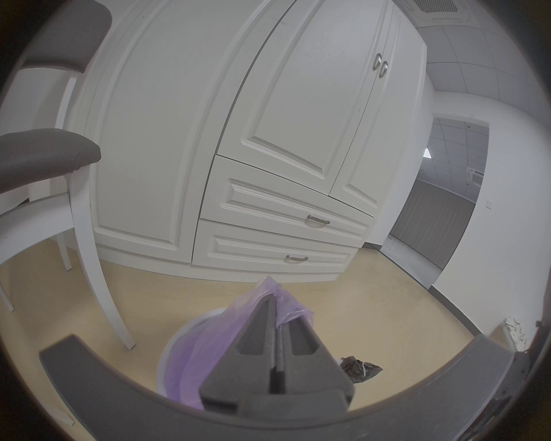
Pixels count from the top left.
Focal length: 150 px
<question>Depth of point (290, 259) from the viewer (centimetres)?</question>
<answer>60.3 centimetres</answer>
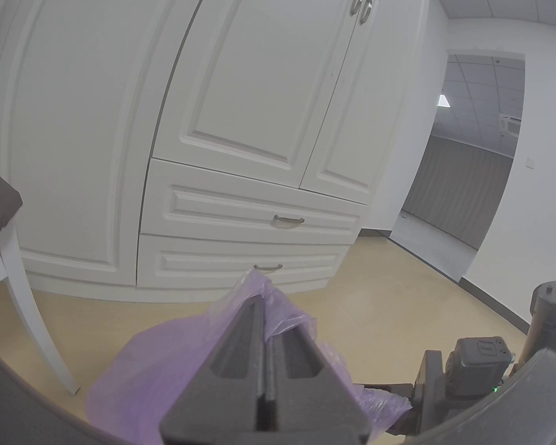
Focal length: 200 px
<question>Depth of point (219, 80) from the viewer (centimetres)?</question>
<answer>34.4 centimetres</answer>
